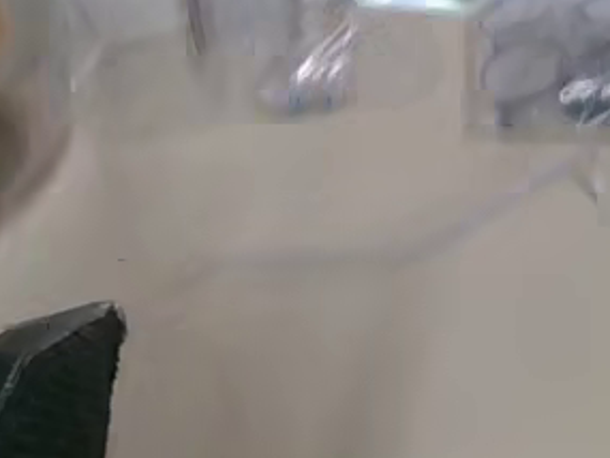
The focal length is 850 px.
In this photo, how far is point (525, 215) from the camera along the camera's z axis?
39.4 centimetres

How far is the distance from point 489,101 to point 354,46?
0.292 feet

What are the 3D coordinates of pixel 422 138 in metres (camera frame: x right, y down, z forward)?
(0.061, -0.046, 0.438)

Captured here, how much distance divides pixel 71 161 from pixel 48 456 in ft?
0.355

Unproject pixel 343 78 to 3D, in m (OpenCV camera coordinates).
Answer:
(0.022, -0.083, 0.476)

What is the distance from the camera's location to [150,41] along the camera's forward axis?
467mm

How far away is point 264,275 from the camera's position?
1.203 ft

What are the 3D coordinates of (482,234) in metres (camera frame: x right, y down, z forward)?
(0.082, 0.003, 0.385)

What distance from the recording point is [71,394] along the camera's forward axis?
84 mm

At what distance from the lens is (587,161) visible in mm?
423

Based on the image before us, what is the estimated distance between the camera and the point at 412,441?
0.996ft

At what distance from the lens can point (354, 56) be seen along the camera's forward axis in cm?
49.3

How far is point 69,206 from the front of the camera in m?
0.170

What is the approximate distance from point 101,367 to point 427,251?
0.294 m

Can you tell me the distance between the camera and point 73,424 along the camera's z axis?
8.4cm

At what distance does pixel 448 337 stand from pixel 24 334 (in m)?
0.273

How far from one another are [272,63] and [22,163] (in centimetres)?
29.4
